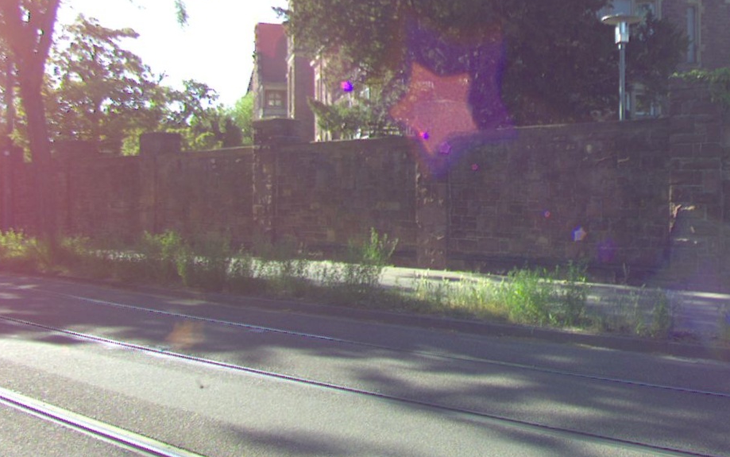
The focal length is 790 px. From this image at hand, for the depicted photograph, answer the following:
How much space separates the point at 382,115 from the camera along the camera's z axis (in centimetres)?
2354

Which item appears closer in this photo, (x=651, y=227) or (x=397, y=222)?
(x=651, y=227)

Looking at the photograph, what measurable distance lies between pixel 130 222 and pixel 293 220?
6705mm

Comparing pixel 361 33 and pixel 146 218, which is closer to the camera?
pixel 361 33

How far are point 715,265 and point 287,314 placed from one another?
5513 mm

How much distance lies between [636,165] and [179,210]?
12.2m

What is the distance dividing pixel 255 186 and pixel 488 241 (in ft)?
20.6

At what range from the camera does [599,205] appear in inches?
434

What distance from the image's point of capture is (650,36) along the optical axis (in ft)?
60.7

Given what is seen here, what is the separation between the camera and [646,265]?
10.5 meters

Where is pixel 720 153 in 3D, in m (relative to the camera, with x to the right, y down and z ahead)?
(4.54, -0.92, 9.56)

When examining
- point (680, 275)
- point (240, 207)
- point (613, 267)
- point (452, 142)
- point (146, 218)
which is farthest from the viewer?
point (146, 218)

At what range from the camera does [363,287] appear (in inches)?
396

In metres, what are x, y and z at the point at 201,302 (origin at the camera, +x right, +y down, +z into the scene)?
(-2.24, 0.99, 11.86)

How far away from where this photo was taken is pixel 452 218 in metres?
13.2

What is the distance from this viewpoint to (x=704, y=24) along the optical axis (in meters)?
34.8

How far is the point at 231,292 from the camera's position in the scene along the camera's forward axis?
11929 millimetres

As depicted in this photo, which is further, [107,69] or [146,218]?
[107,69]

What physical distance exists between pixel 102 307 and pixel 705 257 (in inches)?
322

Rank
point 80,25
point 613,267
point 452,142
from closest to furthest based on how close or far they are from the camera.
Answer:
point 613,267 → point 452,142 → point 80,25

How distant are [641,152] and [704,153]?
0.97 meters

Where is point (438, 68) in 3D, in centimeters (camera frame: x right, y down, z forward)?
(201, -422, 2128)

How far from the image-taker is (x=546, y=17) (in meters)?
16.7
